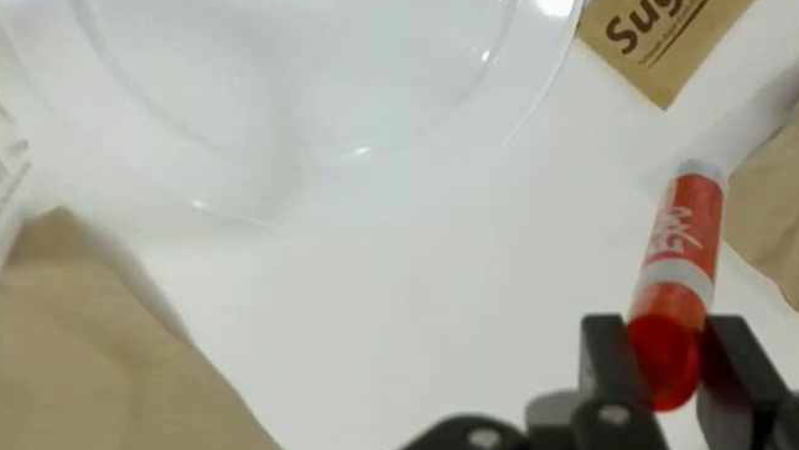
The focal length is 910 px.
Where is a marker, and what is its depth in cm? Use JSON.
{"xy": [673, 298], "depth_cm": 17.2}
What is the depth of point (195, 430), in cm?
35.6
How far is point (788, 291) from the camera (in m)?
0.358
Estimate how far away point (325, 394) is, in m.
0.364
